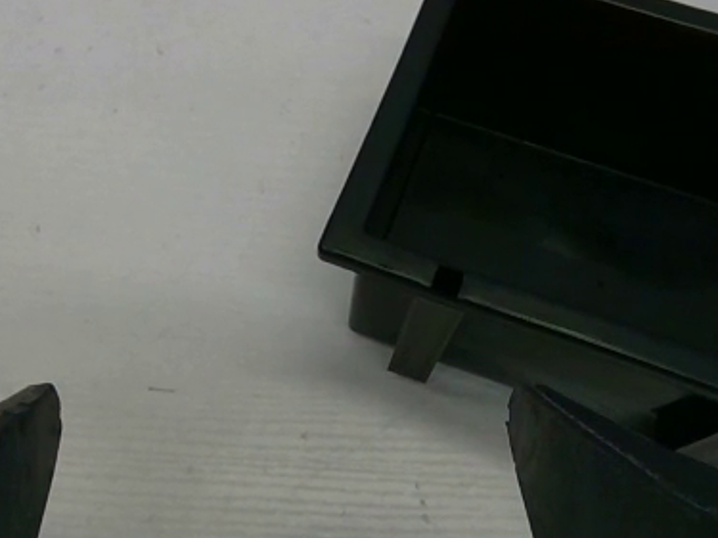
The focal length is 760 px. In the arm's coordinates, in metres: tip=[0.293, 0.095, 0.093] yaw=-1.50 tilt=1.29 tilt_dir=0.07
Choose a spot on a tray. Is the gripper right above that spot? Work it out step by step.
Tray: at (391, 104)
Going straight down, the gripper lands at: (299, 480)
Error right in the image ~ 0.028 m
Error up in the image ~ 0.090 m
Image right, in the arm's axes = (cos(yaw), sin(yaw)) = (cos(-1.50), sin(-1.50)) = (0.071, -0.997)
Image up, in the arm's axes = (-sin(yaw), cos(yaw)) = (0.997, 0.071)
Move = error right * image right + error up * image up = 0.028 * (0.071, -0.997) + 0.090 * (0.997, 0.071) = (0.092, -0.022) m
Target = tip + move = (0.293, 0.095) + (0.092, -0.022) = (0.385, 0.073) m
Distance to move = sqrt(0.092**2 + (-0.022)**2) = 0.095 m
Lined up (within 0.02 m)? 0.095 >= 0.02, so no
